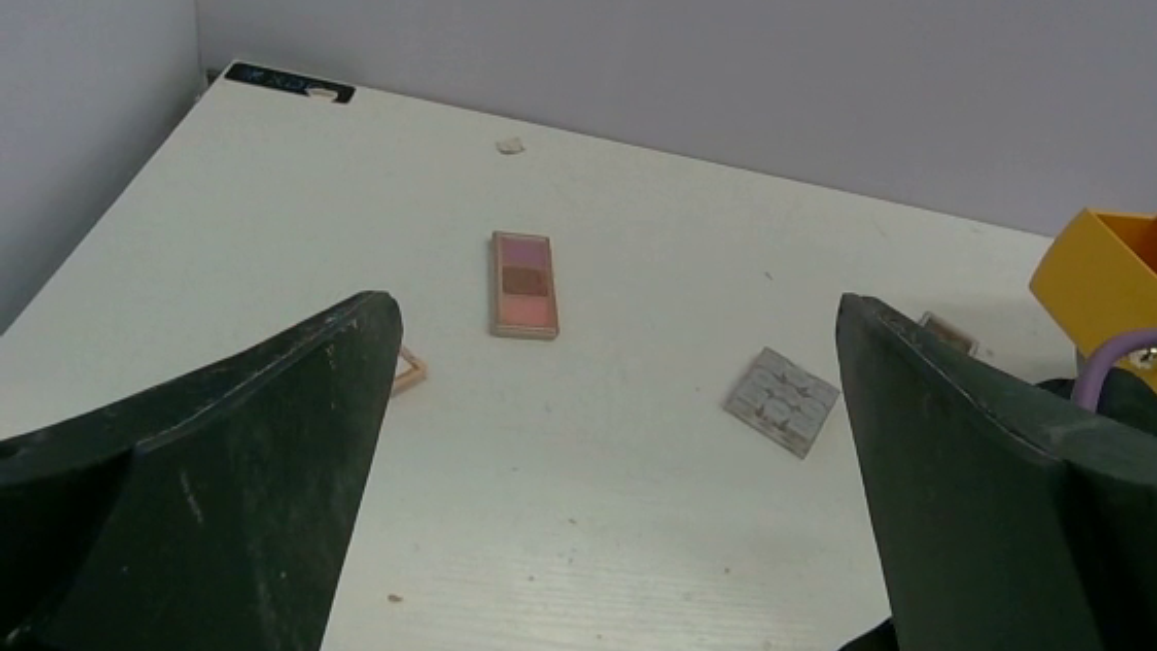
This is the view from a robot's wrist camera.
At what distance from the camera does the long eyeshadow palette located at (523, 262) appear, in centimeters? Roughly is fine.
62 cm.
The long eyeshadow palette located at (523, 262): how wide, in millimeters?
43 mm.
